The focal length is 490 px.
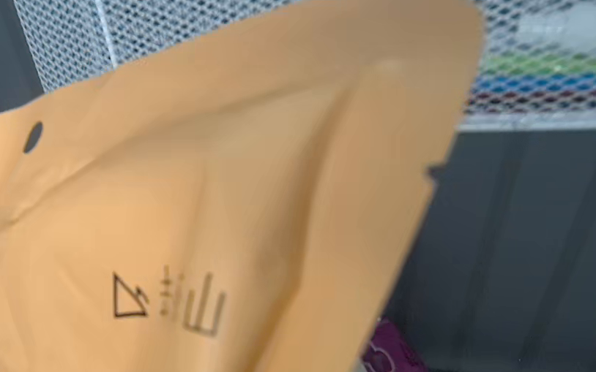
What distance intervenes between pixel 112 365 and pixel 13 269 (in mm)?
42

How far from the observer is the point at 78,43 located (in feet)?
0.864

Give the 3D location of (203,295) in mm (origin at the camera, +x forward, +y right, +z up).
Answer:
(75, -15, -16)

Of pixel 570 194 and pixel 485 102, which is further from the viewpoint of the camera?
pixel 570 194

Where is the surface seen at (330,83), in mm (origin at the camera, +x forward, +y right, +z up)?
(72, 3, 12)

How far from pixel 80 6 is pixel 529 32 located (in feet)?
0.748

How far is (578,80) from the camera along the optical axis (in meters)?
0.281

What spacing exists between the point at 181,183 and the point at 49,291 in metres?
0.048

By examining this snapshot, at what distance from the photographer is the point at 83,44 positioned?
0.263m

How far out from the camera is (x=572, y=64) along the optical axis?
28.9 centimetres

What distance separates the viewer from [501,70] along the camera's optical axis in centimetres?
29.3

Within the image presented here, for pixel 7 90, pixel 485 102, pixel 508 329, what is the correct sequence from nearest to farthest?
1. pixel 485 102
2. pixel 7 90
3. pixel 508 329

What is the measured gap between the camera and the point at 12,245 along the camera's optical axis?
0.369ft

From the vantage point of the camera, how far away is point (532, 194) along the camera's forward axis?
45.2 centimetres

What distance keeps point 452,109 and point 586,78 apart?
24.3 cm

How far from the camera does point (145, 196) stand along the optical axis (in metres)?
0.088

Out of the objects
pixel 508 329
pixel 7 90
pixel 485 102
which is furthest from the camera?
pixel 508 329

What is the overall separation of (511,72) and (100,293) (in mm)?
248

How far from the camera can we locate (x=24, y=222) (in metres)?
0.111

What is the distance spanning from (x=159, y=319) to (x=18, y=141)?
0.082 metres

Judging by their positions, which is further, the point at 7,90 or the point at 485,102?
the point at 7,90

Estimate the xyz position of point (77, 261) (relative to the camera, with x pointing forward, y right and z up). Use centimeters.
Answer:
(9.8, -4.7, -1.5)
